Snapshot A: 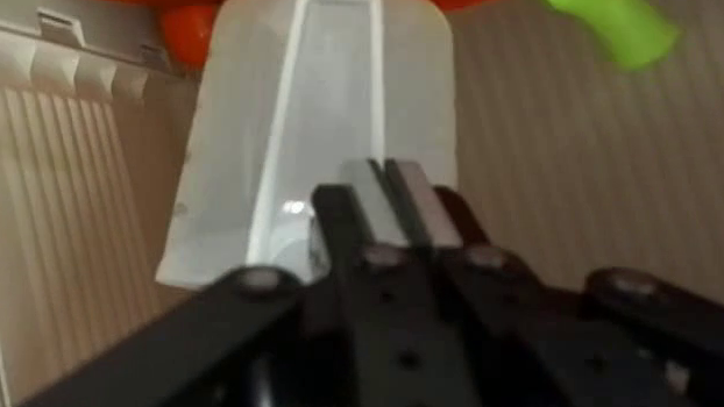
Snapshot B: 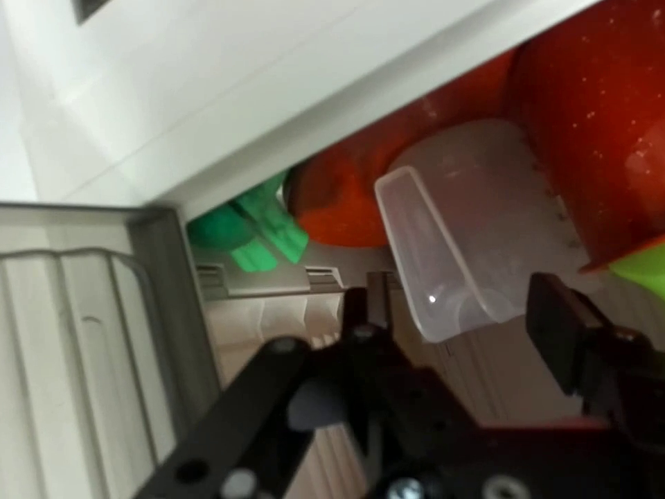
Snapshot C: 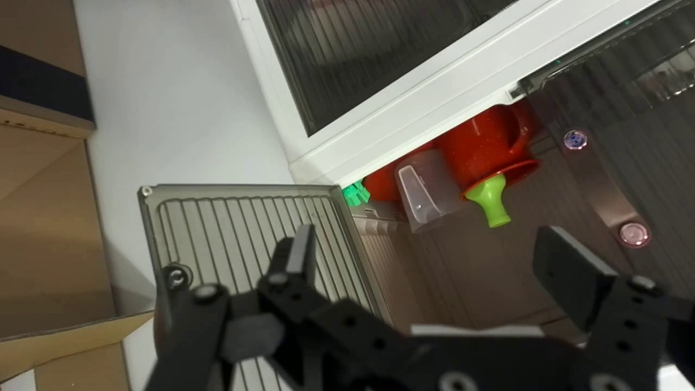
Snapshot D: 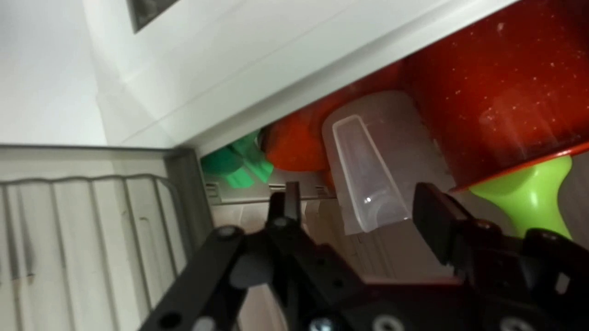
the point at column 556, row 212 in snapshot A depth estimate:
491 mm
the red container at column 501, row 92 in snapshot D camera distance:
149 mm
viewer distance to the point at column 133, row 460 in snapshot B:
113 mm
